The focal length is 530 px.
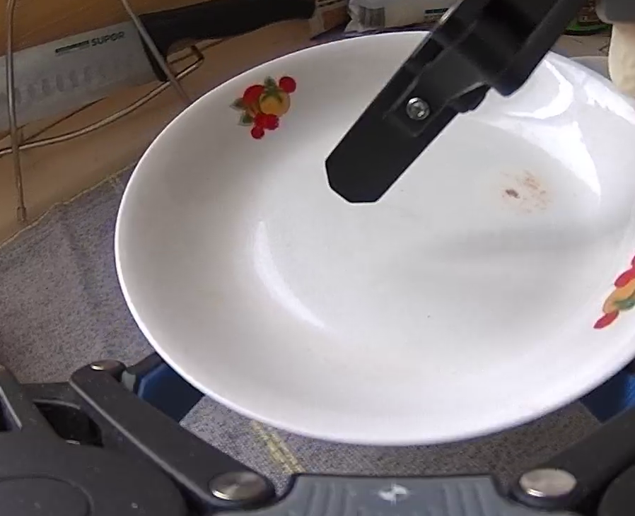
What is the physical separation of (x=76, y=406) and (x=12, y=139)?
273 millimetres

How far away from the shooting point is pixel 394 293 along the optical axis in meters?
0.156

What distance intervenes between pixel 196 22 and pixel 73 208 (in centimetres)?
14.3

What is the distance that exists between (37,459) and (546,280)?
5.39 inches

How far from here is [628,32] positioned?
0.436 ft

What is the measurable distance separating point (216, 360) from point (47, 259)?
0.220m

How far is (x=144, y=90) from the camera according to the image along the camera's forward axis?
372mm

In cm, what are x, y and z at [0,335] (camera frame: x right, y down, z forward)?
(-17.8, 4.7, 25.4)

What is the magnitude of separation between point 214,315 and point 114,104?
296 millimetres

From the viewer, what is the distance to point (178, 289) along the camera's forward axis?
141 mm

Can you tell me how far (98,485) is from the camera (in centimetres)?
6.1

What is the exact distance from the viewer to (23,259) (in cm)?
29.1

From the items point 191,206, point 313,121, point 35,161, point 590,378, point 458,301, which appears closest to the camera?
point 590,378

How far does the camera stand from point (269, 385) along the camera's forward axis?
0.118 m

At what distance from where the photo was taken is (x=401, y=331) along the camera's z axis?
14.5 cm

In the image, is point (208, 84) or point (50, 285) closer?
point (50, 285)

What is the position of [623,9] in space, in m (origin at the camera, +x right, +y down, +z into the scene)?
(0.090, -0.074, 0.126)

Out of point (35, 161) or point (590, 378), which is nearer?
point (590, 378)

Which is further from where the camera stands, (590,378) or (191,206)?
(191,206)

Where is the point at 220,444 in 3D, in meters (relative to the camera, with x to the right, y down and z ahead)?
(-0.040, 0.076, 0.202)

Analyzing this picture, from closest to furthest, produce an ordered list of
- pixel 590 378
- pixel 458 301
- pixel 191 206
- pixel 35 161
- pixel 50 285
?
pixel 590 378 < pixel 458 301 < pixel 191 206 < pixel 50 285 < pixel 35 161

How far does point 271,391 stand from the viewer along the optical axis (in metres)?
0.116

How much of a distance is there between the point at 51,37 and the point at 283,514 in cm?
32.3
